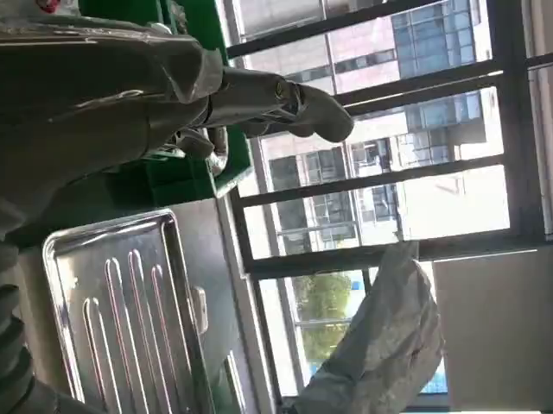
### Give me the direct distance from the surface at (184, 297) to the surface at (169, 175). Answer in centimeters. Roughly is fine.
20 cm

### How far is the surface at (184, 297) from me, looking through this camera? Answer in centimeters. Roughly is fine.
49 cm

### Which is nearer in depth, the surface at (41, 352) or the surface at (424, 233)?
the surface at (41, 352)

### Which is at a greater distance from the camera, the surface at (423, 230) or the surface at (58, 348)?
the surface at (423, 230)

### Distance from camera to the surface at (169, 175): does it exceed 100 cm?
no

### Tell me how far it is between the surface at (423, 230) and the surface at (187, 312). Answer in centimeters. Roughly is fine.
167 cm

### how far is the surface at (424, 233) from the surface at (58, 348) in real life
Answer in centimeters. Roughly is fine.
188 cm

